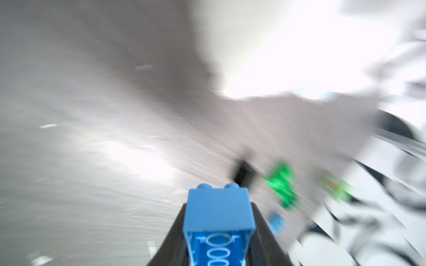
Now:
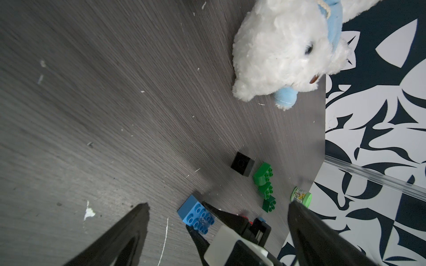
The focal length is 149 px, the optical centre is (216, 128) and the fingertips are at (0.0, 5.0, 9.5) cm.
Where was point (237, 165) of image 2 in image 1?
[237, 178]
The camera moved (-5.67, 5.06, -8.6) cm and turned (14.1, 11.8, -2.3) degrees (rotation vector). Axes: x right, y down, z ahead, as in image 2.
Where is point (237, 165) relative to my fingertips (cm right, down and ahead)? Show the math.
Match in image 1: (237, 178)
Lens distortion: small
Without the rotation = (237, 178) rotated by (-14.1, -11.8, 2.3) degrees = (204, 223)
Disparity in y = 223 − 165 = 58 px
Pixels from centre = 223 − 128 = 95 px
Depth = (focal length × move down − pixels from centre × move ahead) ÷ disparity = (149 × 5.06 − 95 × (-8.6)) ÷ 58 = (753.94 − (-817)) ÷ 58 = 1570.94 ÷ 58 = 27.1 cm
Right of the camera ≈ 3.8 cm
Down from the camera ≈ 6.3 cm
Offset = (right, down, depth) − fingertips = (3.8, 6.3, 27.1) − (0.0, 5.0, 9.5) = (3.8, 1.3, 17.6) cm
If I closed now, would that point be between the fingertips? no
